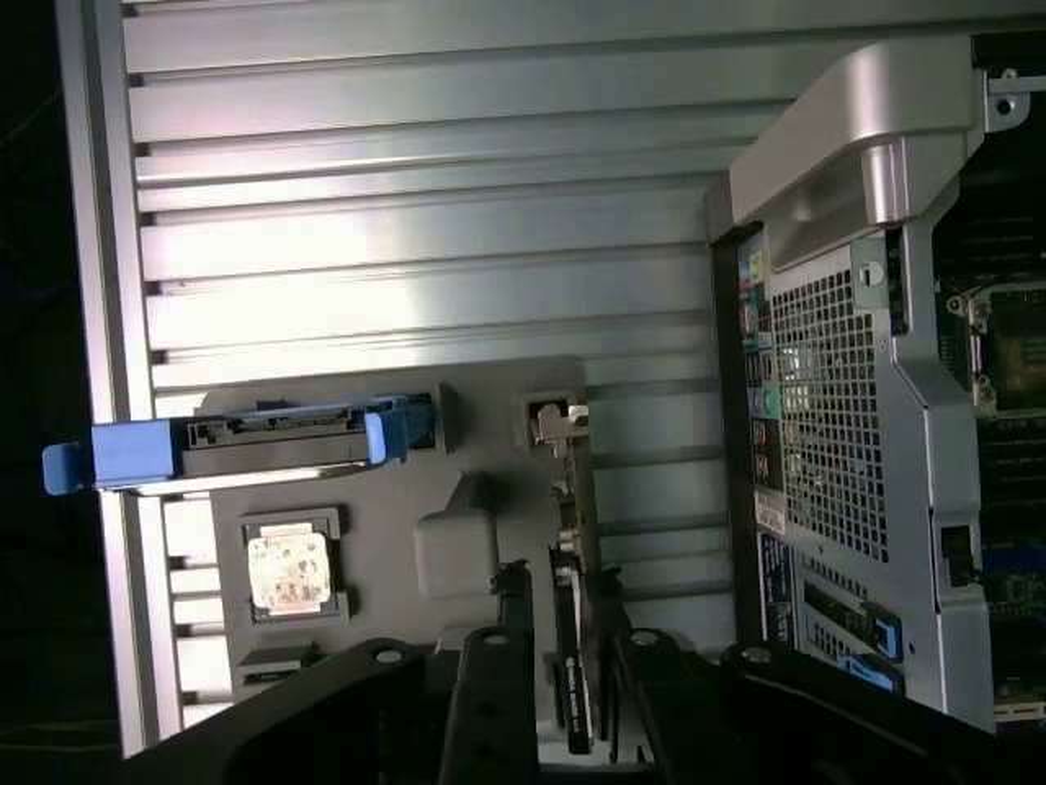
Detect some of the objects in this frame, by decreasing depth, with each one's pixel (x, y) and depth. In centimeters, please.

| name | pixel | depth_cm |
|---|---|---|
| cpu processor | [992, 336] | 35.6 |
| cpu processor | [291, 568] | 35.2 |
| silver computer case | [875, 502] | 24.0 |

